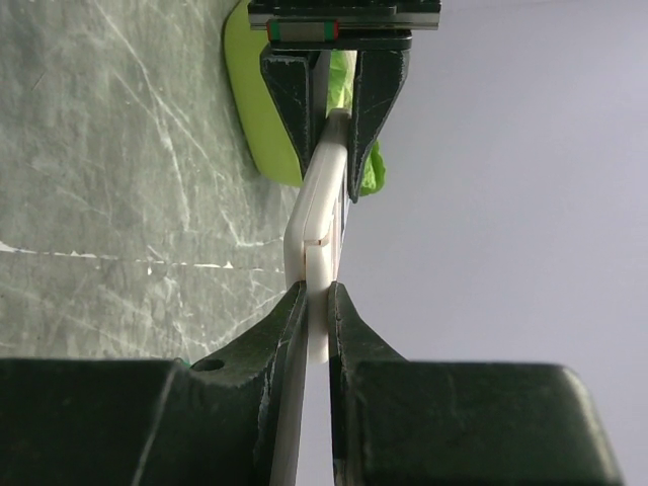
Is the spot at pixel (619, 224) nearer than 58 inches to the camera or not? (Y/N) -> Y
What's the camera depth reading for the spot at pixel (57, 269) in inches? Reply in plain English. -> It's 10.2 inches away.
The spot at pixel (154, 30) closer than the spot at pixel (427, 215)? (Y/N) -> Y
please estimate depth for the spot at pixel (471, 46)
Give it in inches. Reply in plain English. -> It's 31.5 inches away.
